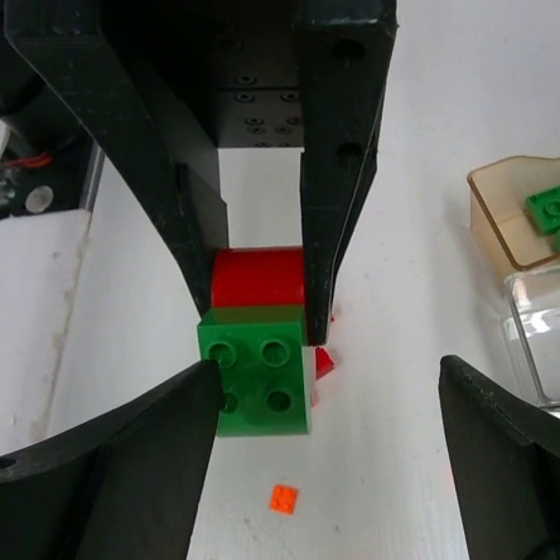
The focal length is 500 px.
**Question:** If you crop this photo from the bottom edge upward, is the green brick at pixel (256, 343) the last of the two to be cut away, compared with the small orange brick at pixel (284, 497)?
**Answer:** yes

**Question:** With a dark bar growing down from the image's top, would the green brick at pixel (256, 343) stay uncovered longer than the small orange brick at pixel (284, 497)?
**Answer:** no

